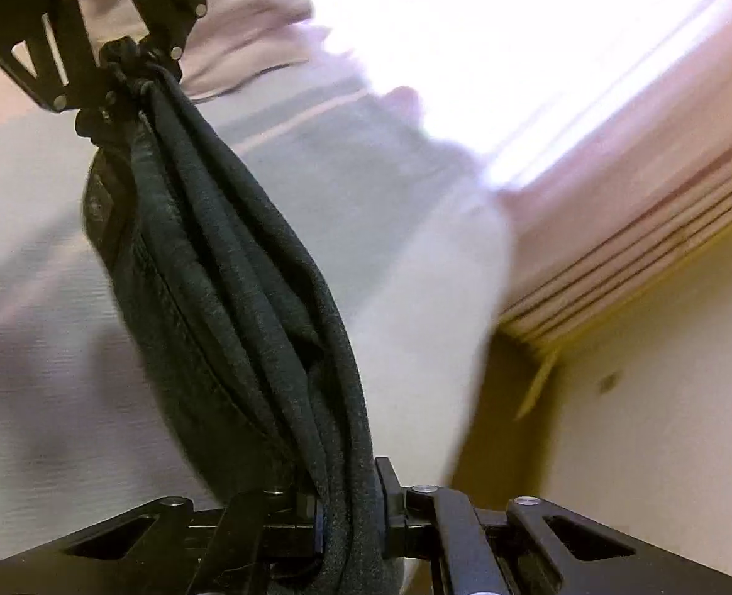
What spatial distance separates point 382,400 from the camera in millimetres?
566

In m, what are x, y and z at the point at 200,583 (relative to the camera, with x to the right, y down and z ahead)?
(-0.024, 0.041, 0.055)

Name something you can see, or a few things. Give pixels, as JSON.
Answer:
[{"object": "pants", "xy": [235, 311]}]

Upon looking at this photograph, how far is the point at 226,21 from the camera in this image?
0.76 m

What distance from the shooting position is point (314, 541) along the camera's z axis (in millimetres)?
85

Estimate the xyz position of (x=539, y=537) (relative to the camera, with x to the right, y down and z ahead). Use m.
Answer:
(0.031, 0.041, 0.070)

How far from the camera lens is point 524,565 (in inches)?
2.72

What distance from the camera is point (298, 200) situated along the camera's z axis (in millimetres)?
693

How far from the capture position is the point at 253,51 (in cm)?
86.1

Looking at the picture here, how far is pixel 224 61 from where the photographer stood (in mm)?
787

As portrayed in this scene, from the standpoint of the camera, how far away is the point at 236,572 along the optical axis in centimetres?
5.9
